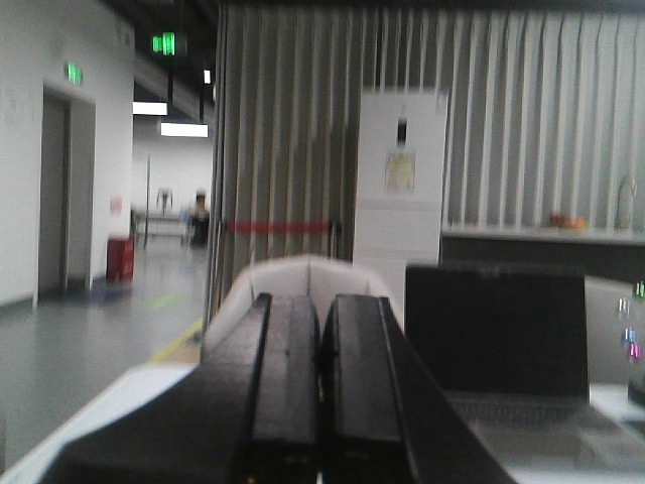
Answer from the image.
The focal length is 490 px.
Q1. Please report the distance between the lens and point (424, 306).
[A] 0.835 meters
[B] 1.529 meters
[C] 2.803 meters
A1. [A]

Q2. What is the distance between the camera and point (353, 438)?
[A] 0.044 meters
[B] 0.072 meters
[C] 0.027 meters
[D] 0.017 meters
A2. [B]

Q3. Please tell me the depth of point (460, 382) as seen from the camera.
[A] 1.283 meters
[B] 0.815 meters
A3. [B]

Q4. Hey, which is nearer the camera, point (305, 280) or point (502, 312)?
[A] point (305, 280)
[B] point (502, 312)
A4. [B]

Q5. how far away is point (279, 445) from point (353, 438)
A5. 0.011 meters.

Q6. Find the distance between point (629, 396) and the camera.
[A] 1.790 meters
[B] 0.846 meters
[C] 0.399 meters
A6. [B]

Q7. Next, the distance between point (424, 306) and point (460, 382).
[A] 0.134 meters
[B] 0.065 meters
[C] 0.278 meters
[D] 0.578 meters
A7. [A]

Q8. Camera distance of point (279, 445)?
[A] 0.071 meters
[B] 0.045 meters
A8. [A]

